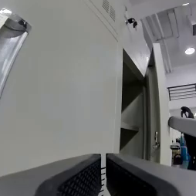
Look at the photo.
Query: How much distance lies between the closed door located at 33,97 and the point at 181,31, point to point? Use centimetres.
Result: 581.0 centimetres.
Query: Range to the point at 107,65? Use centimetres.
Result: 25.5 centimetres.
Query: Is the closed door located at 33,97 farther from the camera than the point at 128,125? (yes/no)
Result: No.
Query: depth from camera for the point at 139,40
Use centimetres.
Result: 54.8 centimetres.
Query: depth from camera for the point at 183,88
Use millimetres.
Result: 5360 millimetres.
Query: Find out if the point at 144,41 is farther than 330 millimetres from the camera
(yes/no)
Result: Yes.
